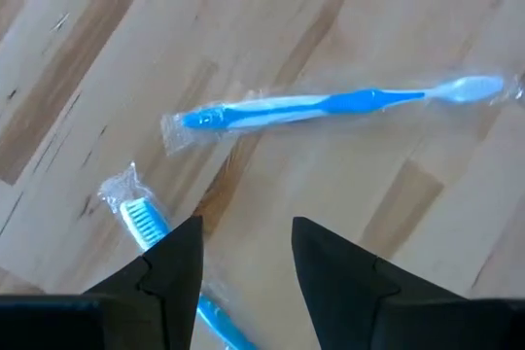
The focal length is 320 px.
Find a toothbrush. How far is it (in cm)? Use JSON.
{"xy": [269, 111], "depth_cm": 17.5}
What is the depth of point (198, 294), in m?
0.095
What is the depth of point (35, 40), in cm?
16.1
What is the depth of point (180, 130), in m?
0.171
